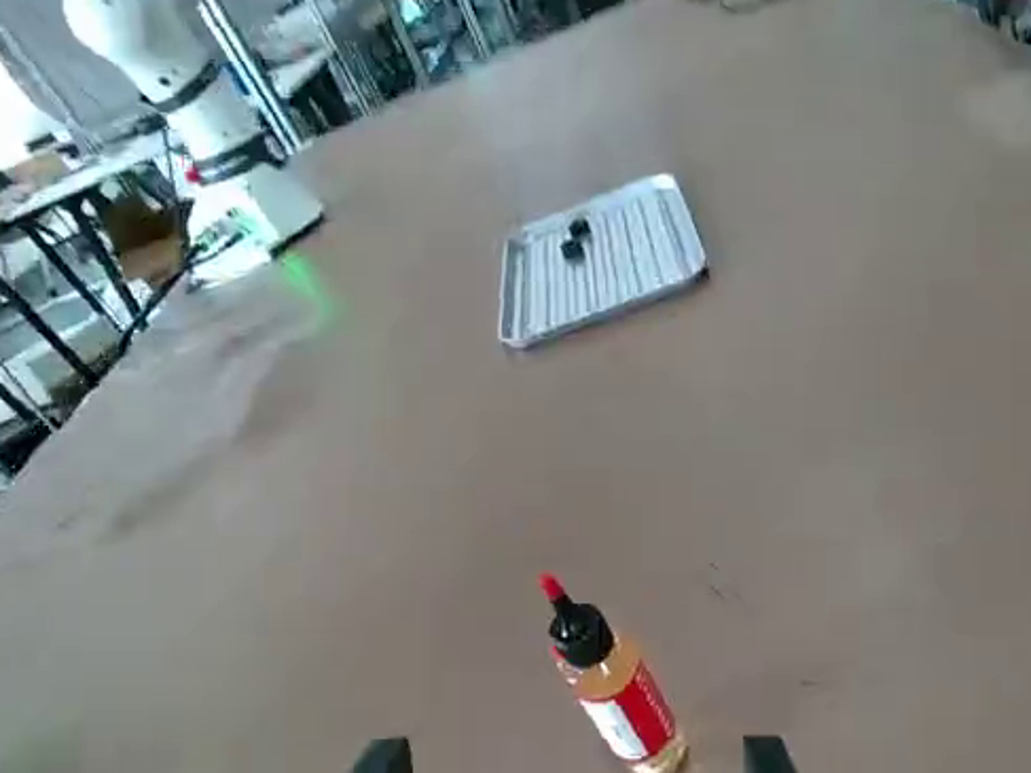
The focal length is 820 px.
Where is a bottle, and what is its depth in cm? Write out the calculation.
Position in the image: (604, 668)
Endpoints: (574, 695), (639, 656)
Size in pixels = √((639 − 574)² + (695 − 656)²) = 76 px
Actual size ≈ 3.1 cm
Depth = focal length × actual size / size in pixels = 820 × 3.1 / 76 = 33.4 cm
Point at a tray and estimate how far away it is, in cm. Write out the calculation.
Position in the image: (640, 257)
Endpoints: (502, 294), (693, 223)
Size in pixels = √((693 − 502)² + (294 − 223)²) = 204 px
Actual size ≈ 20.1 cm
Depth = focal length × actual size / size in pixels = 820 × 20.1 / 204 = 80.8 cm
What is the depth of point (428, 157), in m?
1.343
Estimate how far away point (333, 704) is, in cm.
48.8
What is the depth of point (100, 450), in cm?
91.7
